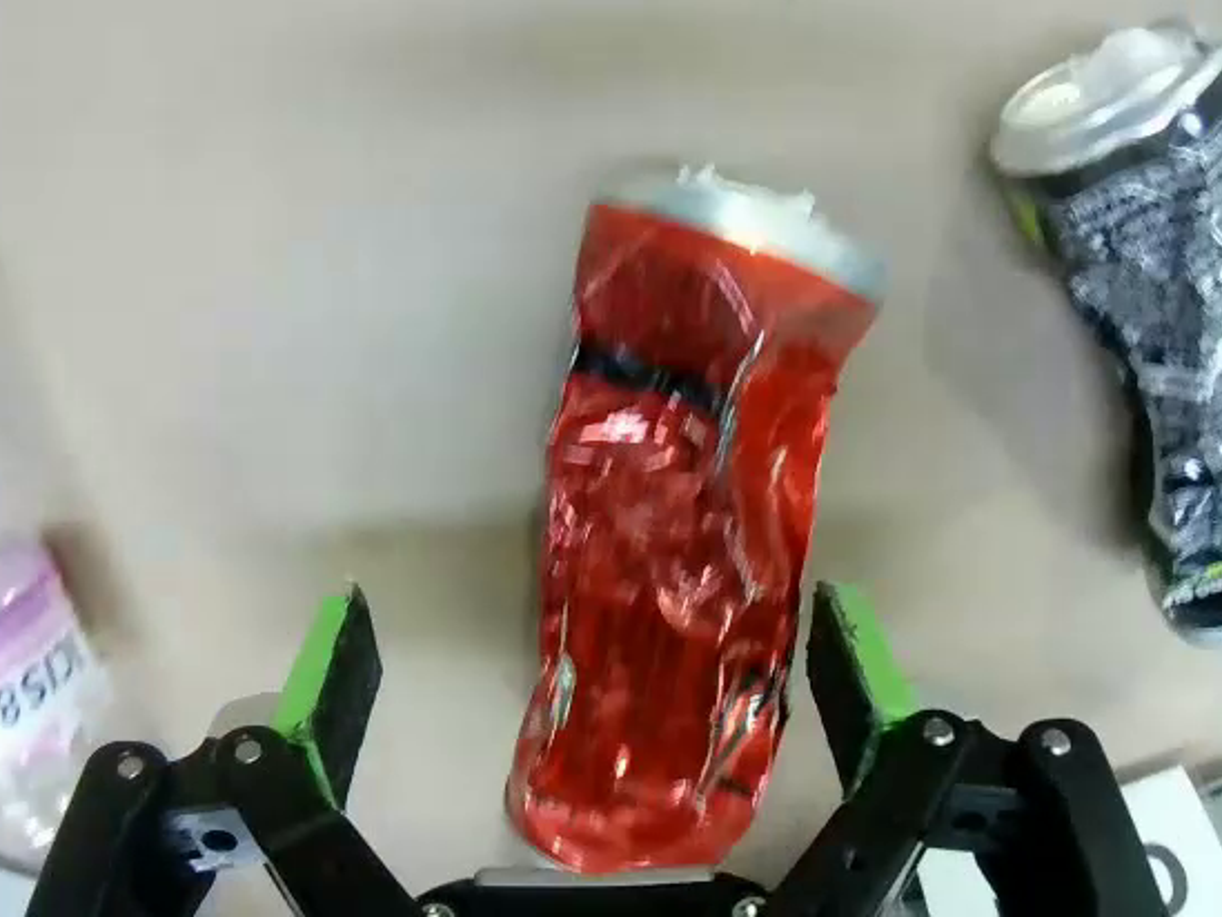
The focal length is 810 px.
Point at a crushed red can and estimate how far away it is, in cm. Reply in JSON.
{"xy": [688, 528], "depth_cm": 12.4}
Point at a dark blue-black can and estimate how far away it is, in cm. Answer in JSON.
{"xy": [1171, 386], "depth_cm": 12.8}
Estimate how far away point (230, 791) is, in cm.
8.2
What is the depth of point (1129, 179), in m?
0.11
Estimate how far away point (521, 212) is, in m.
0.15
